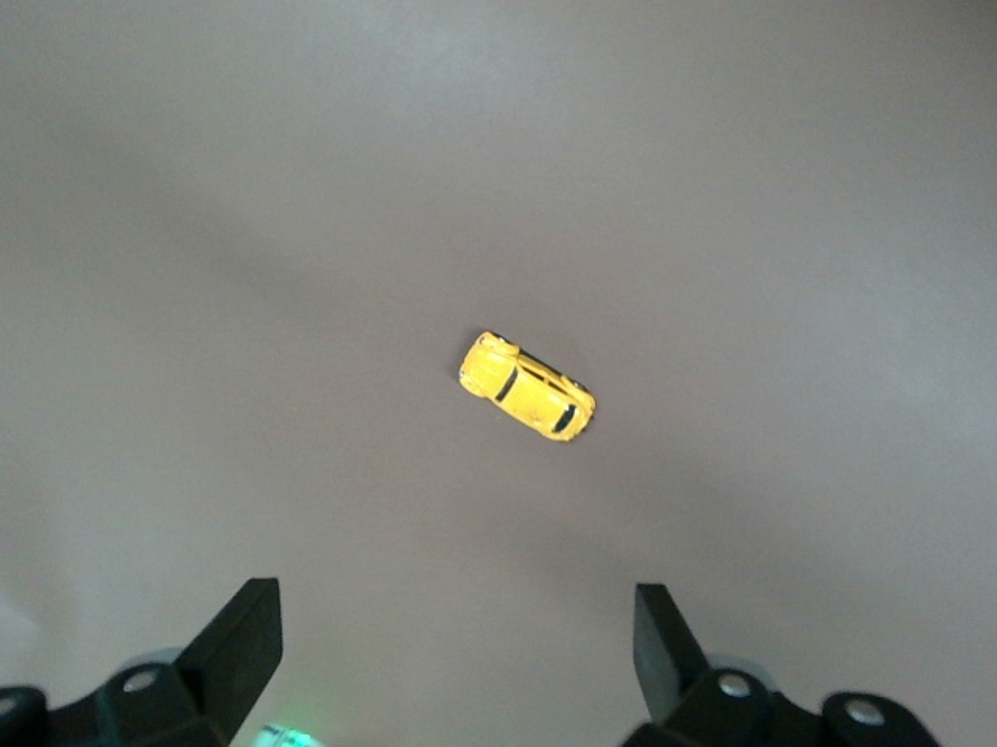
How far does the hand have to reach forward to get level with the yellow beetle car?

283 millimeters.

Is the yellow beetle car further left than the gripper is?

No.

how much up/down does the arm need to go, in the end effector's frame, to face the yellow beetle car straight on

Up by 30 millimeters.

